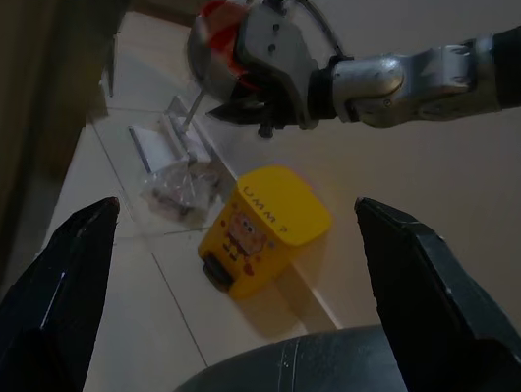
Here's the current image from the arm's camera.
From end to end, how long is the yellow bin? In m, please. Answer: 0.31 metres
For a two-finger grasp, how wide is the yellow bin? In m, please. Answer: 0.19 metres
